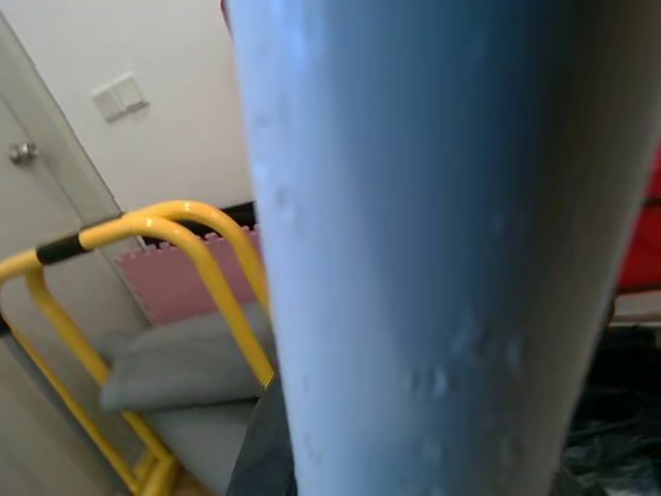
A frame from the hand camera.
The distance of the surface at x=140, y=264 from the pale handle near x=434, y=257 is about 1.143 m.
The pale handle near x=434, y=257 lies at roughly 0.059 m from the camera.
Along the viewing axis, the surface at x=106, y=195 lies beyond the surface at x=605, y=240 by 1.031 m.
The distance of the surface at x=605, y=240 from the surface at x=106, y=195 is about 1.213 m.
The distance from the surface at x=460, y=463 to the surface at x=599, y=467 is 0.670 m.
The segment joining the surface at x=338, y=423 and the surface at x=92, y=359 has a length of 0.997 m.
The surface at x=338, y=423 sits 0.077 m from the camera.
